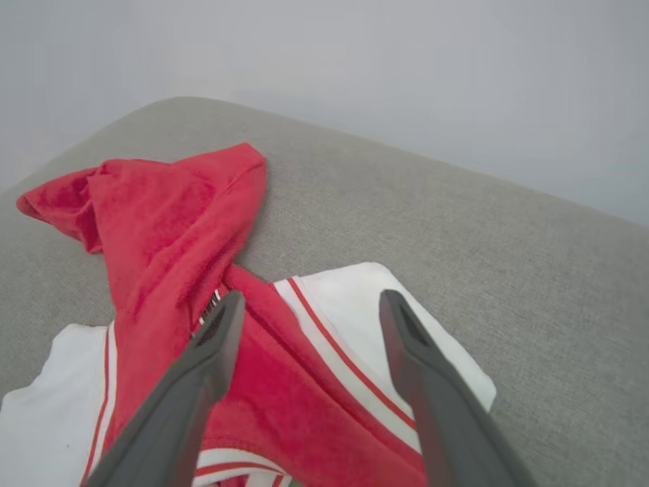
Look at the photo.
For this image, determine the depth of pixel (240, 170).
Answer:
29.7 cm
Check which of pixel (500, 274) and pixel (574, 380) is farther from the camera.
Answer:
Pixel (500, 274)
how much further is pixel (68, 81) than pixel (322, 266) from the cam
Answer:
40.9 cm
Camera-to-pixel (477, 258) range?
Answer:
24.4 cm
